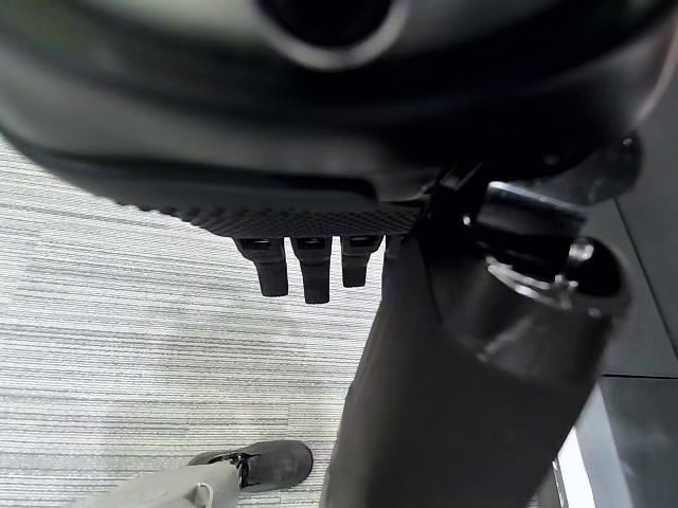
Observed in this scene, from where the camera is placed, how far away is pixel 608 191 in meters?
0.074

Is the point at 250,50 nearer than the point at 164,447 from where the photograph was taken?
Yes

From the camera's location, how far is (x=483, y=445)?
8.1cm

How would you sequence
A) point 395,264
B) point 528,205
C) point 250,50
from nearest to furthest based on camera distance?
point 250,50
point 528,205
point 395,264

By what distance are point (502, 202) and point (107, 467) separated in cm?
61.8

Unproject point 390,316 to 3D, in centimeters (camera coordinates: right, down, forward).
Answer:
(1.0, 1.4, 9.3)

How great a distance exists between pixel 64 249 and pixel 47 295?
7.8 cm

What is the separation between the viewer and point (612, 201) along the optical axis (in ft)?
2.843

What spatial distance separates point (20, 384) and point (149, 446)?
0.206 meters

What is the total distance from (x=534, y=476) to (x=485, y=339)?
40 mm

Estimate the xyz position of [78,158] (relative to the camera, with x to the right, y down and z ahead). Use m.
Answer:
(-0.049, -0.019, 0.057)

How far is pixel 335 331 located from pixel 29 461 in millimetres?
466

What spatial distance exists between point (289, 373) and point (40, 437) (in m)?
0.352

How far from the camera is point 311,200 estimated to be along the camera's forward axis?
0.073m

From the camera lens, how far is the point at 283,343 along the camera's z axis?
21.78 inches

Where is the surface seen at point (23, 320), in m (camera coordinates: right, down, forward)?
(-0.503, 0.081, 0.486)

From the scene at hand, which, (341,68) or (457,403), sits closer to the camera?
(341,68)

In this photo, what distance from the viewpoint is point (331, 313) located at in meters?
0.591

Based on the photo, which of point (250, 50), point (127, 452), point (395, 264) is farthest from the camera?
point (127, 452)

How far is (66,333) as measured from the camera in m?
0.494

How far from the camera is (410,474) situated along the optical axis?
0.089 metres

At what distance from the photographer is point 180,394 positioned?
499 millimetres

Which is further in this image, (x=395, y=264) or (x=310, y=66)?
(x=395, y=264)
